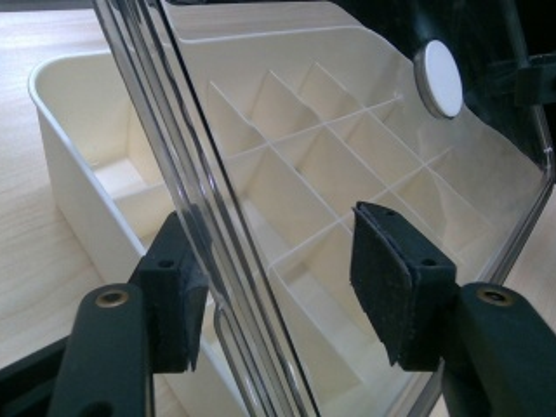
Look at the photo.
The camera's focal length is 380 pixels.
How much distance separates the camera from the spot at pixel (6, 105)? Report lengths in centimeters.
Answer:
about 22.9 centimeters
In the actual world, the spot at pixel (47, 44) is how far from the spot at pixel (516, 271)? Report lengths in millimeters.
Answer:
about 431 millimeters
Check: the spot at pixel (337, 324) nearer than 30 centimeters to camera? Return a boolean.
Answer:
true
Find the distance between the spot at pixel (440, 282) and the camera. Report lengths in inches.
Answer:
about 2.8 inches
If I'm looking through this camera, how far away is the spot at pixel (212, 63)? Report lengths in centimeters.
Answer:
about 23.7 centimeters
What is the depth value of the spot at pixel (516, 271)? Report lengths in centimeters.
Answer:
about 34.4 centimeters
